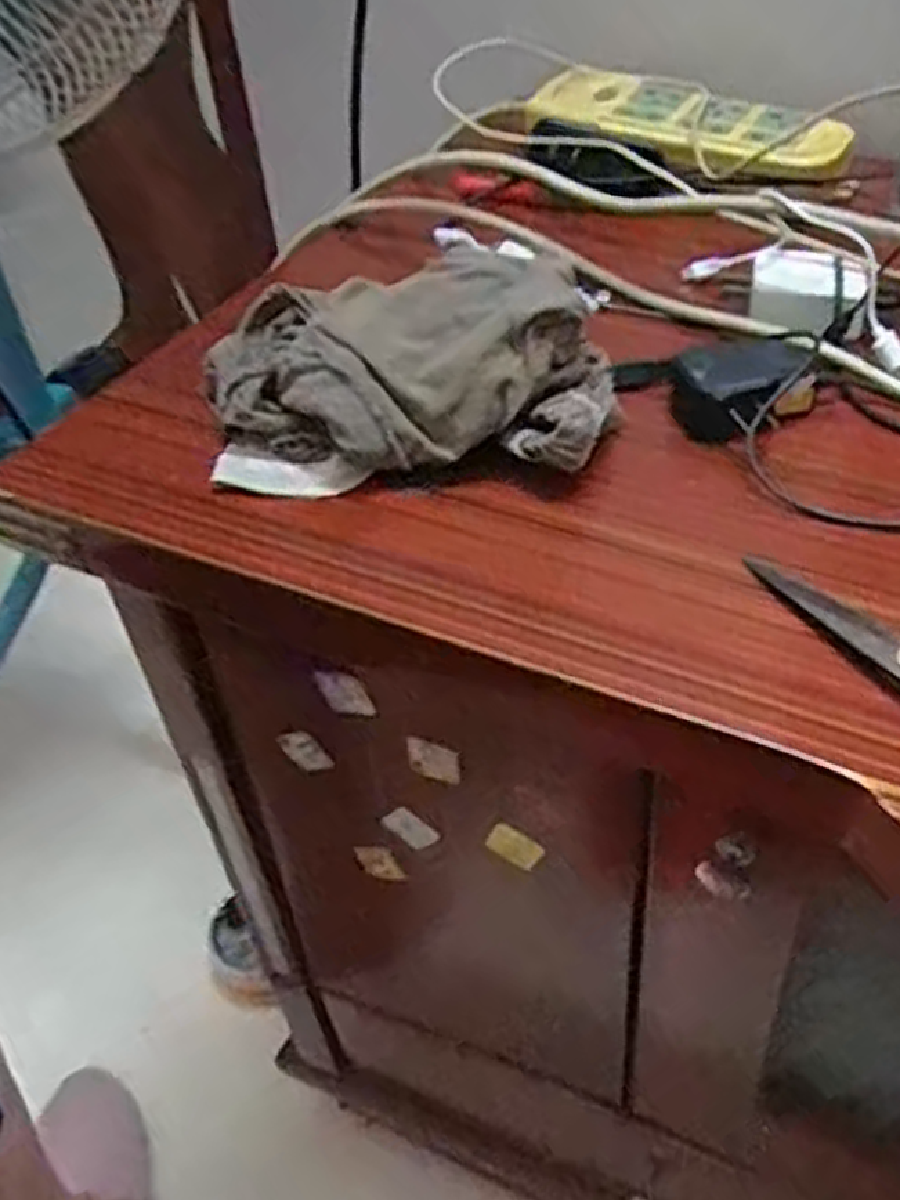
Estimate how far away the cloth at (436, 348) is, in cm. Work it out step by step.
Opposite edges: (203, 368), (609, 363)
Physical span ≈ 16.9 cm
Span in the image = √((609 − 203)² + (368 − 363)²) = 406 px
Focal length ≈ 1100 px
Distance from the camera = focal length × physical span ÷ span in the image = 1100 × 16.9 ÷ 406 = 45.8 cm
